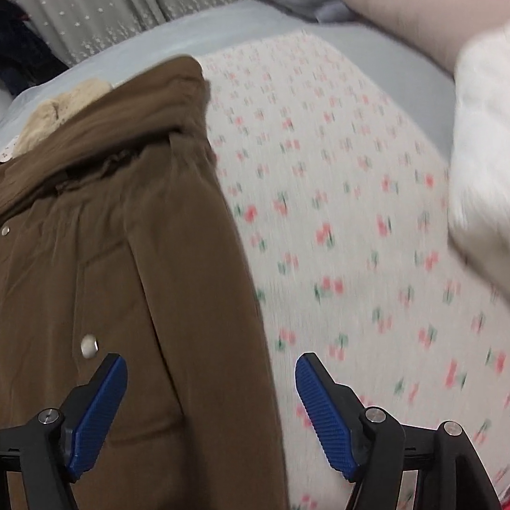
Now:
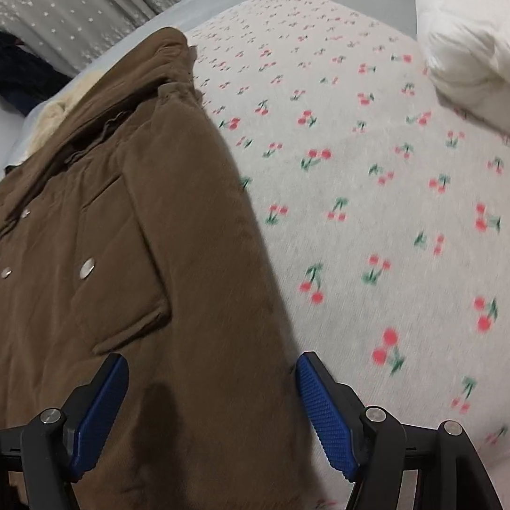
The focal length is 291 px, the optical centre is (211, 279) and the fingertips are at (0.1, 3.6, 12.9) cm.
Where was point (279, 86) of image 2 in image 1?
[299, 178]
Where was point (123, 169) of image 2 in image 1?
[129, 237]
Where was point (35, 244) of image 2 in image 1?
[20, 281]
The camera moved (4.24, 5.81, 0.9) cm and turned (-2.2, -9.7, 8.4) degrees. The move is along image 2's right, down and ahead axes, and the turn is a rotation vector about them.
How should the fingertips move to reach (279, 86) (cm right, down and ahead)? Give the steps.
Same point in image 1: (299, 178)
Lens distortion: too large to triangulate
Depth ≈ 20.8 cm
Right of the camera ≈ 6.0 cm
Down from the camera ≈ -16.9 cm
Offset = (right, down, depth) - fingertips = (6.0, -16.9, 20.8) - (0.1, 3.6, 12.9) = (5.9, -20.5, 7.9) cm
Between the fingers? no
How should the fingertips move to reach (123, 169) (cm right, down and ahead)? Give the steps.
Same point in image 1: (129, 237)
Lens distortion: too large to triangulate
Depth ≈ 21.8 cm
Right of the camera ≈ -7.2 cm
Down from the camera ≈ -9.0 cm
Offset = (right, down, depth) - fingertips = (-7.2, -9.0, 21.8) - (0.1, 3.6, 12.9) = (-7.3, -12.6, 8.9) cm
Between the fingers? no
